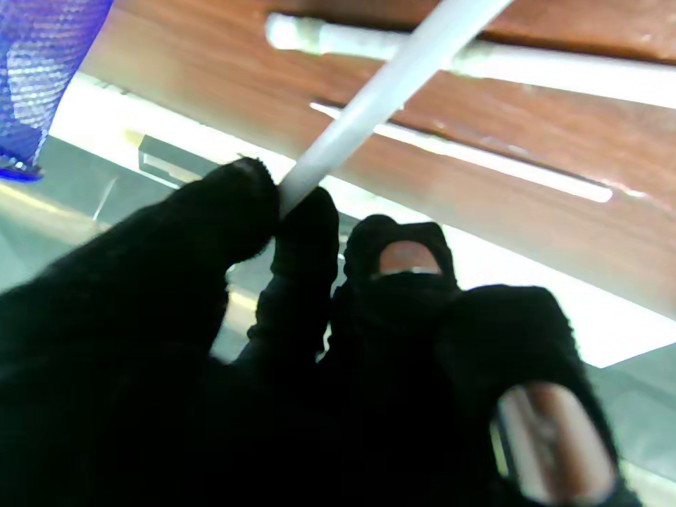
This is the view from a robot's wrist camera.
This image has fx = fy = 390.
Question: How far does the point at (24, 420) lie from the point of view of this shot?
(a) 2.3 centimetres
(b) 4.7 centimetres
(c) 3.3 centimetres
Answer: (b)

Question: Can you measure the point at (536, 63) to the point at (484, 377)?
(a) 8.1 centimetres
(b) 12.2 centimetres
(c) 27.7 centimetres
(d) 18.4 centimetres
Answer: (a)

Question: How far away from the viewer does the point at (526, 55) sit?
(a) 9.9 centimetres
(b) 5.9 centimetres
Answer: (a)

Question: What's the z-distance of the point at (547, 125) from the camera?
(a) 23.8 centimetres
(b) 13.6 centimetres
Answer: (b)

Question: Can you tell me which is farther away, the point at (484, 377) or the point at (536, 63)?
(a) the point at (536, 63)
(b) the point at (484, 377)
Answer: (a)

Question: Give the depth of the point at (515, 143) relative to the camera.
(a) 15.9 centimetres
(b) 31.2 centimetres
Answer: (a)

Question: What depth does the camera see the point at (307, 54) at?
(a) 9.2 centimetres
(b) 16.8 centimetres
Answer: (b)

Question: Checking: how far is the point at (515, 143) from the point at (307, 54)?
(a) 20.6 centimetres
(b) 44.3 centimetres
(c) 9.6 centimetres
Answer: (c)

